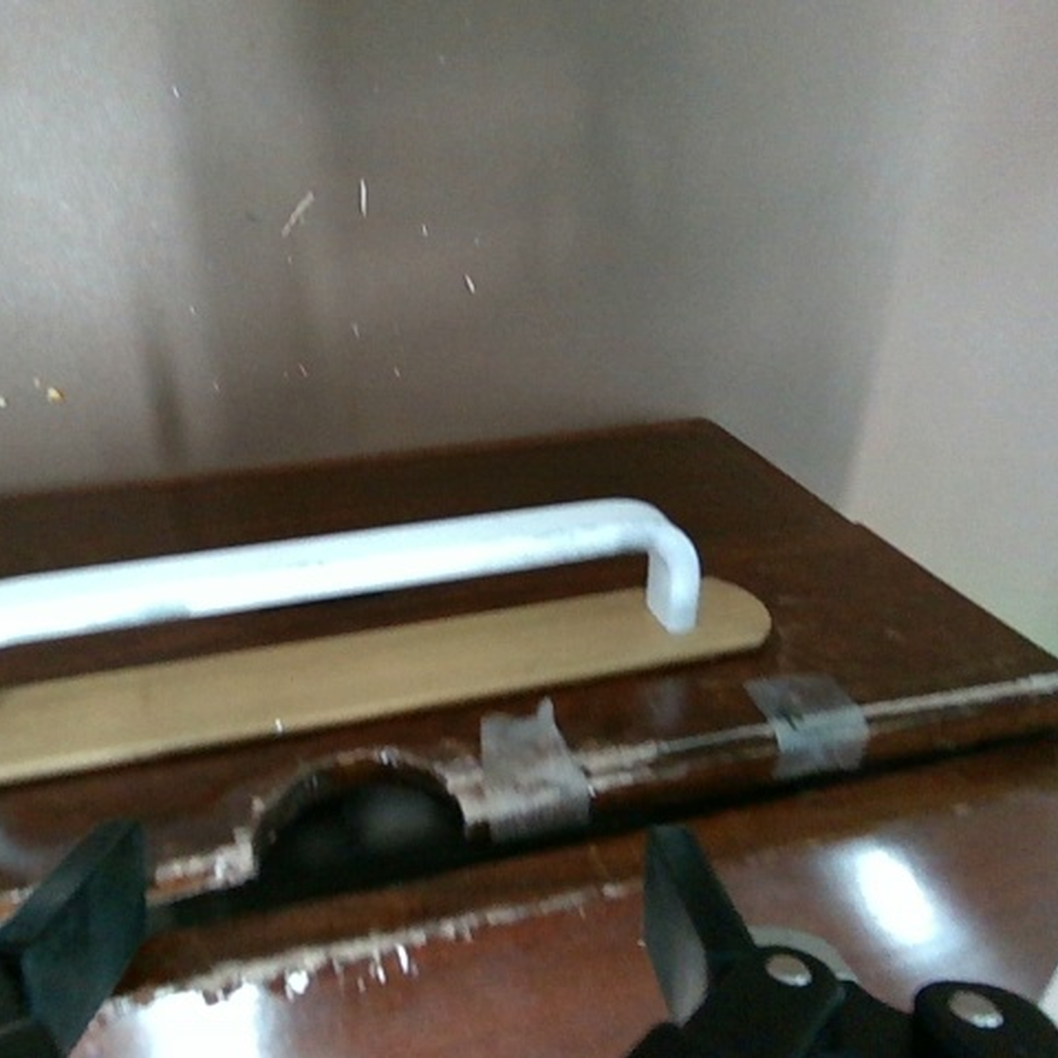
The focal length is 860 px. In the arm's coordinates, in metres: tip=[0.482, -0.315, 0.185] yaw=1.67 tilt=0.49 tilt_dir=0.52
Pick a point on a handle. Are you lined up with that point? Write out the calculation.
Handle: pixel (14, 611)
Going straight down, the gripper lands at: (391, 861)
Offset right in the image ≈ -0.065 m
Offset up in the image ≈ 0.044 m
Image right, in the arm's axes = (cos(yaw), sin(yaw)) = (cos(1.67), sin(1.67)) = (-0.099, 0.995)
Image up, in the arm's axes = (-sin(yaw), cos(yaw)) = (-0.995, -0.099)
Move = offset right × image right + offset up × image up = -0.065 × (-0.099, 0.995) + 0.044 × (-0.995, -0.099) = (-0.037, -0.069) m
Goal = tip + move = (0.482, -0.315) + (-0.037, -0.069) = (0.445, -0.384) m
Length of the move = √((-0.037)² + (-0.069)²) = 0.078 m
Lined up (within 0.02 m)? 0.078 ≥ 0.02, so no
